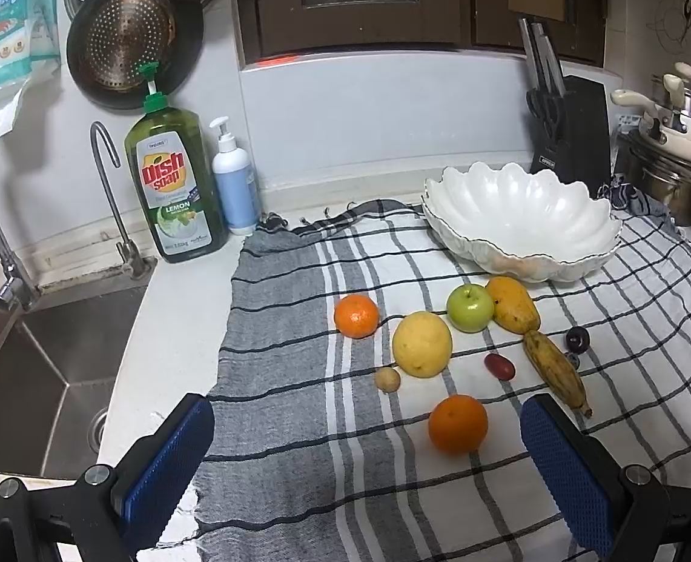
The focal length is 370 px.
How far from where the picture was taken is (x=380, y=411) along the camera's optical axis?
306 mm

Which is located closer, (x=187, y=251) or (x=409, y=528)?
(x=409, y=528)

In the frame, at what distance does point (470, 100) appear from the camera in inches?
22.60

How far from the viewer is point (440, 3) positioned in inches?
18.84

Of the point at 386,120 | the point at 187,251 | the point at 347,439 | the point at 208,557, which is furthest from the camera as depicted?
the point at 386,120

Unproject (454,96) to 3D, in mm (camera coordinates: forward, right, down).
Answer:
(567, 184, -319)

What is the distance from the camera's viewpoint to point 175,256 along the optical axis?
1.729 feet

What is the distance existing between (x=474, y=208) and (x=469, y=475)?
1.365 ft

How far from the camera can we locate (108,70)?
39.5 centimetres

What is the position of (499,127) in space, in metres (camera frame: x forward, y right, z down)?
(0.612, 0.285, -0.290)

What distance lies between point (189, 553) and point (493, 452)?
0.254 metres

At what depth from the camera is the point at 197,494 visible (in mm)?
248

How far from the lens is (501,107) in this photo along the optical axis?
0.587 meters

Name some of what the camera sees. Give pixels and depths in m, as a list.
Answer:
- larger orange (458,424): 0.250 m
- green apple (470,307): 0.348 m
- round yellow citrus (423,344): 0.304 m
- yellow mango (513,304): 0.352 m
- grey-and-white checked cloth (371,485): 0.251 m
- spotted banana (556,373): 0.287 m

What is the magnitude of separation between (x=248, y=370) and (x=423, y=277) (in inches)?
9.19

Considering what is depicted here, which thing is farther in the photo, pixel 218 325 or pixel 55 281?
pixel 55 281

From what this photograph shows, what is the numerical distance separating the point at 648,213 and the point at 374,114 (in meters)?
0.539

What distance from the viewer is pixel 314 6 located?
0.487m
